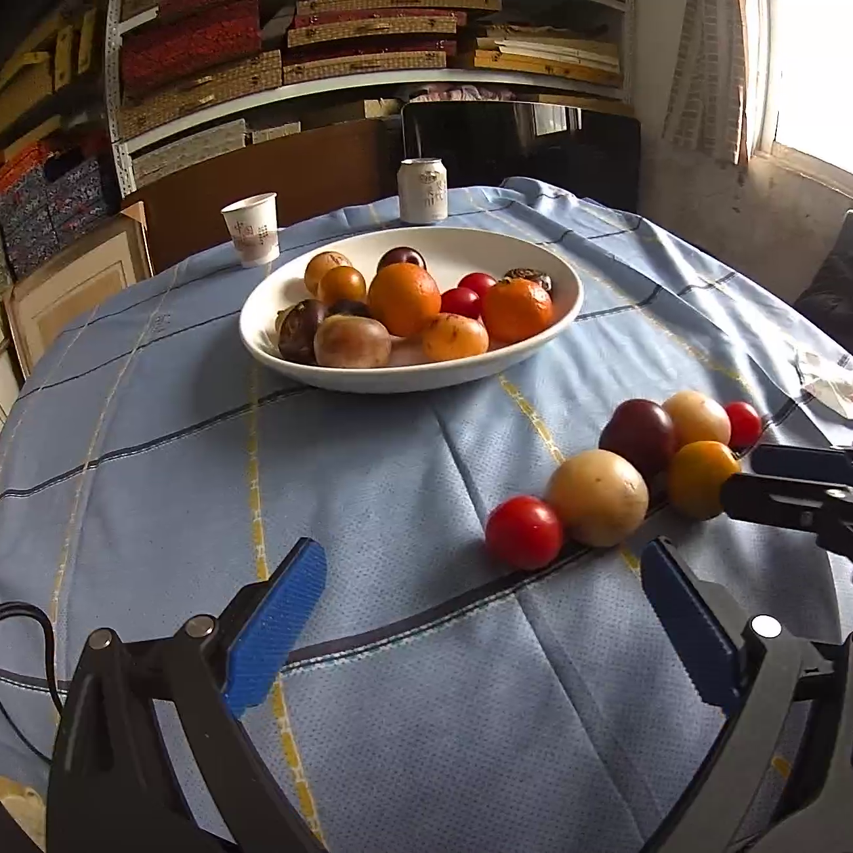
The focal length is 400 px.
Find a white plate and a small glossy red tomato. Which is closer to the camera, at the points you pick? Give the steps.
White plate: pixel (453, 252), depth ≈ 36.6 cm
Small glossy red tomato: pixel (522, 531), depth ≈ 14.9 cm
Compare the depths: 14.9 < 36.6
Answer: small glossy red tomato
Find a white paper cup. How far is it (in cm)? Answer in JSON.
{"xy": [249, 217], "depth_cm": 37.0}
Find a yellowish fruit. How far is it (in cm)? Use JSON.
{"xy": [599, 496], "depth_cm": 15.7}
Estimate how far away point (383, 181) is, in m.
1.101
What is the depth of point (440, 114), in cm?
96.0
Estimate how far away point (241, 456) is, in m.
0.202
